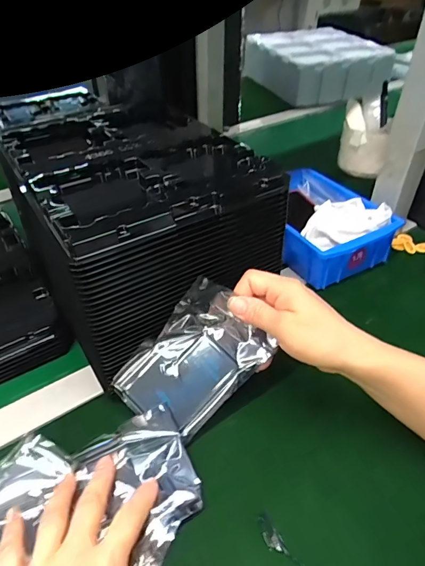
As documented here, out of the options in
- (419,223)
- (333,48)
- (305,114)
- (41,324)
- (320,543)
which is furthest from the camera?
(333,48)

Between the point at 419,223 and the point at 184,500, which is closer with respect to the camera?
the point at 184,500

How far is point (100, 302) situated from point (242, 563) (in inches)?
8.58

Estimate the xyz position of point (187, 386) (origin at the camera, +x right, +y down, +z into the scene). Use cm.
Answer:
(-2.3, 9.4, 36.8)

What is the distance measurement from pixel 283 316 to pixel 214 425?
0.122m

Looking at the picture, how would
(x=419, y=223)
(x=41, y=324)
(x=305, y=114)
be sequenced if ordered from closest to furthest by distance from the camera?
(x=41, y=324)
(x=419, y=223)
(x=305, y=114)

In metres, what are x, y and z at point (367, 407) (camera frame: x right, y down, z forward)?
(0.133, 0.107, 0.349)

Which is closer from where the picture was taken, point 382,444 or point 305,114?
point 382,444

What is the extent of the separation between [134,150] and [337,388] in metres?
0.305

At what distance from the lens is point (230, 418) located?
372 millimetres

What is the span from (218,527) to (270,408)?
10.7 centimetres

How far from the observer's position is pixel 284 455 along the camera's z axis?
35.1 centimetres

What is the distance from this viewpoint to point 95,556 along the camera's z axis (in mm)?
248

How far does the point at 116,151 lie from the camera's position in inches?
16.30

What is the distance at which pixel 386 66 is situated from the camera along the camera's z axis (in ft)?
3.675

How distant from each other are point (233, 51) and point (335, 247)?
582 millimetres

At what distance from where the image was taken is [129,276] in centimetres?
33.0

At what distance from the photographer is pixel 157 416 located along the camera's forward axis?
368mm

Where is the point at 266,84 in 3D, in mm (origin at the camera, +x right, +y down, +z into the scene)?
(161, -600, 1229)

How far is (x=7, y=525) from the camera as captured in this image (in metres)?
0.288

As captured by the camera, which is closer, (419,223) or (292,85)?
(419,223)

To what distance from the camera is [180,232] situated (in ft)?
1.100

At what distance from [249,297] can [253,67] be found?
44.80 inches
